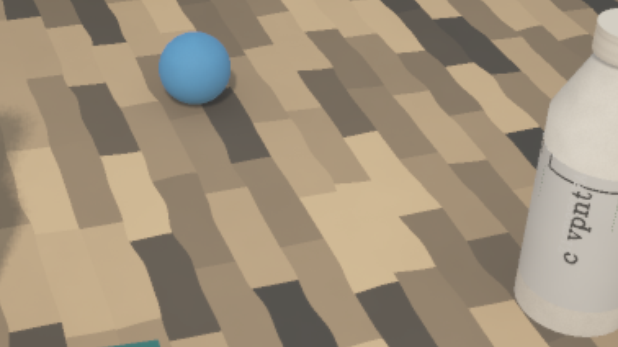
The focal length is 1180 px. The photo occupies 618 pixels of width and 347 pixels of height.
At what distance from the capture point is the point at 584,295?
54.1cm

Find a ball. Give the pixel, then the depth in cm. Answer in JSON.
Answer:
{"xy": [195, 67], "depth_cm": 67.4}

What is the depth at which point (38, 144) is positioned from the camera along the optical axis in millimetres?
658

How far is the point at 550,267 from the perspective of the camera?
54.2 centimetres

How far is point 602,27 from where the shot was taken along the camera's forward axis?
0.489 metres

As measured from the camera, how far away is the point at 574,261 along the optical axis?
53.2 cm

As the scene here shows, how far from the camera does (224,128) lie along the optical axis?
0.682 meters

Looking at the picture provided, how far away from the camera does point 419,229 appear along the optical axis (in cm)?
61.5
